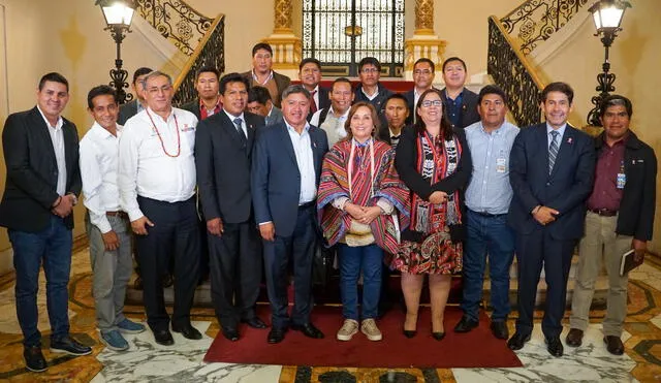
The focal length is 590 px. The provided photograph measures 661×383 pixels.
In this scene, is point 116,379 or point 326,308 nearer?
point 116,379

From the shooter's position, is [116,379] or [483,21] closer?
[116,379]

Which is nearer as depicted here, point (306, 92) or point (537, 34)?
point (306, 92)

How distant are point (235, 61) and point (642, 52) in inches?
249

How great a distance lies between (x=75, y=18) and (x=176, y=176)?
16.2 feet

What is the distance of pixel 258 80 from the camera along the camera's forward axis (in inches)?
222

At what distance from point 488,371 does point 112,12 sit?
195 inches

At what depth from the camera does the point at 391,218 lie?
13.1 feet

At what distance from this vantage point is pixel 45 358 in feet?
12.4

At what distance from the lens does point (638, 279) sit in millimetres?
5789

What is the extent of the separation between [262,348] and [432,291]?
4.05ft

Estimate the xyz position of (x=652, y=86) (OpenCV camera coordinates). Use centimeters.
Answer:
(368, -120, 677)

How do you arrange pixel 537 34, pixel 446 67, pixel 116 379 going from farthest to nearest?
pixel 537 34
pixel 446 67
pixel 116 379

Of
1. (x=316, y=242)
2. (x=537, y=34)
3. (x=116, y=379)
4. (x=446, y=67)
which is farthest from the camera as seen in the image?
(x=537, y=34)

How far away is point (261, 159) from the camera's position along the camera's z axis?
154 inches

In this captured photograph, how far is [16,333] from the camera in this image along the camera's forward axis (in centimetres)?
424

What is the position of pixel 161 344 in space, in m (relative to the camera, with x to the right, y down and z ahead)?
(-1.15, 1.04, 4.03)

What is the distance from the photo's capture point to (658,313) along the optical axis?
4.79 meters

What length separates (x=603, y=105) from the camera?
13.0 feet

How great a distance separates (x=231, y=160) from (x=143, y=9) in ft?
17.7

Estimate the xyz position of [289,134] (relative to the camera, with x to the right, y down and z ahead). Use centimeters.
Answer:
(-27, -38, 395)

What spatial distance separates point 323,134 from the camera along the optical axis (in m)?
4.14

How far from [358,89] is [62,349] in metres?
3.22
